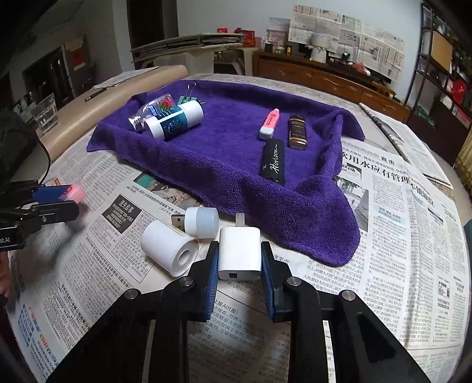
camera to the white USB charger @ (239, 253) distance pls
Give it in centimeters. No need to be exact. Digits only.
10
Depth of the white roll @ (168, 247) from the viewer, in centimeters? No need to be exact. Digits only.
10
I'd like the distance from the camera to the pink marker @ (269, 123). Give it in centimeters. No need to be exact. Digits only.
21
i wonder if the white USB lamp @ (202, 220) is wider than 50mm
no
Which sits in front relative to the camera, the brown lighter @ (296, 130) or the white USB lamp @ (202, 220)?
white USB lamp
